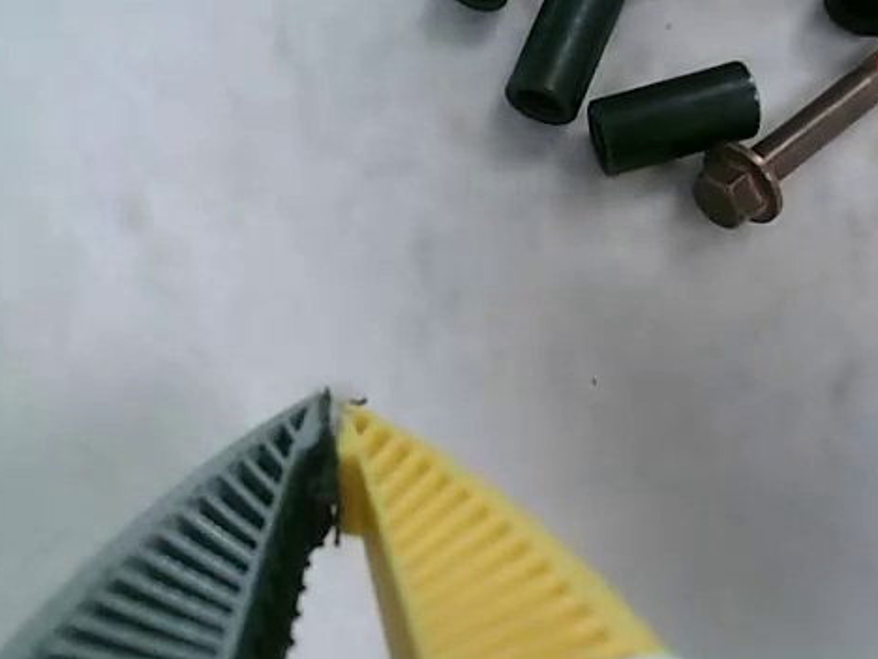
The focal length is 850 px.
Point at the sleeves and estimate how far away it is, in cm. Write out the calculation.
Position in the image: (563, 40)
Opposite edges: (534, 26), (601, 54)
Size in the image = sqrt((601 - 534)^2 + (54 - 26)^2) = 73 px
Physical size ≈ 1.6 cm
Distance = focal length * physical size / size in the image = 850 * 1.6 / 73 = 18.6 cm
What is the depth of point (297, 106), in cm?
19.6
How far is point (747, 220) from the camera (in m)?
0.18
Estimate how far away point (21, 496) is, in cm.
18.3
